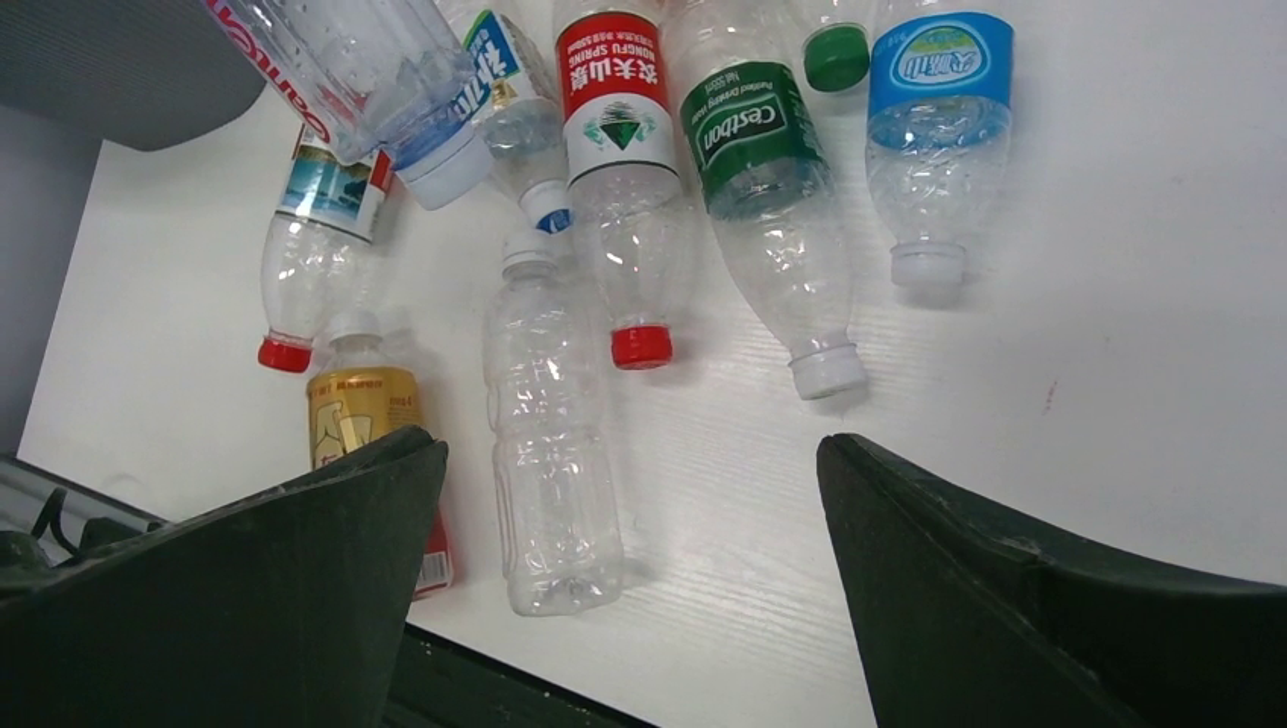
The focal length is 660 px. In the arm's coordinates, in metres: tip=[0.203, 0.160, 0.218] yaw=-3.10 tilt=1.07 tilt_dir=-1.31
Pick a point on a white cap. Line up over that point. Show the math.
White cap: at (829, 372)
Spot straight below the gripper: (785, 454)
Gap right in the picture ≈ 0.029 m
Gap up in the picture ≈ 0.037 m
Picture right, in the arm's axes = (cos(yaw), sin(yaw)) = (cos(-3.10), sin(-3.10)) = (-0.999, -0.042)
Picture up, in the arm's axes = (-sin(yaw), cos(yaw)) = (0.042, -0.999)
Move = gap right * picture right + gap up * picture up = 0.029 * (-0.999, -0.042) + 0.037 * (0.042, -0.999) = (-0.027, -0.038) m
New position = tip + move = (0.203, 0.160) + (-0.027, -0.038) = (0.176, 0.122) m
Length of the move = sqrt((-0.027)^2 + (-0.038)^2) = 0.047 m
Already lined up (within 0.02 m)? 0.047 >= 0.02, so no
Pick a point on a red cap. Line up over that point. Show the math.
Red cap: at (641, 342)
Spot straight below the gripper: (785, 454)
Gap right in the picture ≈ -0.066 m
Gap up in the picture ≈ 0.057 m
Picture right, in the arm's axes = (cos(yaw), sin(yaw)) = (cos(-3.10), sin(-3.10)) = (-0.999, -0.042)
Picture up, in the arm's axes = (-sin(yaw), cos(yaw)) = (0.042, -0.999)
Move = gap right * picture right + gap up * picture up = -0.066 * (-0.999, -0.042) + 0.057 * (0.042, -0.999) = (0.068, -0.054) m
New position = tip + move = (0.203, 0.160) + (0.068, -0.054) = (0.271, 0.106) m
Length of the move = sqrt(0.068^2 + (-0.054)^2) = 0.087 m
Already lined up (within 0.02 m)? 0.087 >= 0.02, so no
